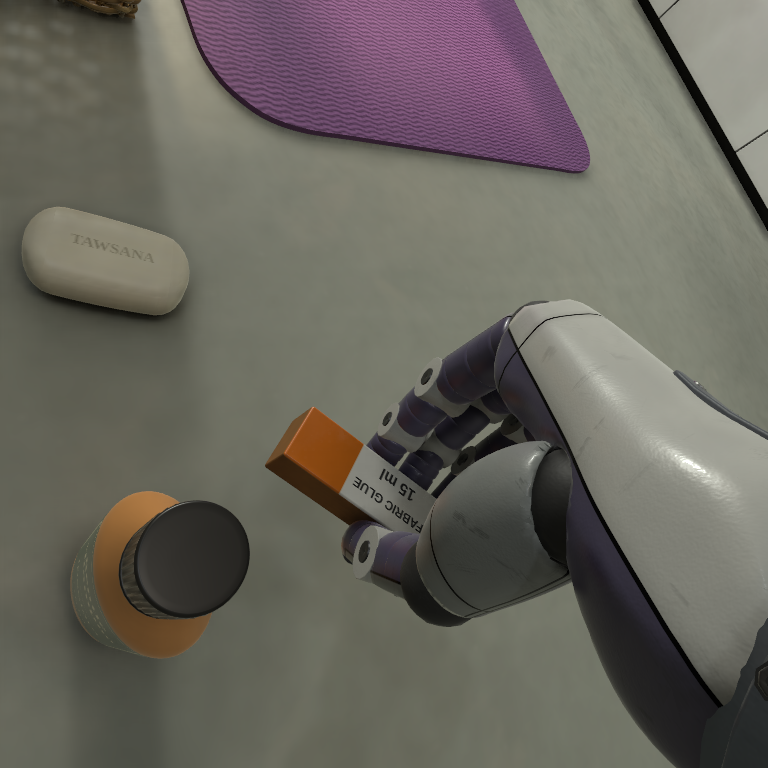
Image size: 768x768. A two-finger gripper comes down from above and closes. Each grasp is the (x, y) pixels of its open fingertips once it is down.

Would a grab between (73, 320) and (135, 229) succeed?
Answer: Yes

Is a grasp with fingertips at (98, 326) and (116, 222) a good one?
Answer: Yes

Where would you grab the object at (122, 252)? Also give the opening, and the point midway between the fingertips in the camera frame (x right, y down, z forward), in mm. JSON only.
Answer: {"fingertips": [[100, 331], [118, 219]], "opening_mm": 81, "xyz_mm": [-167, -68, 313]}

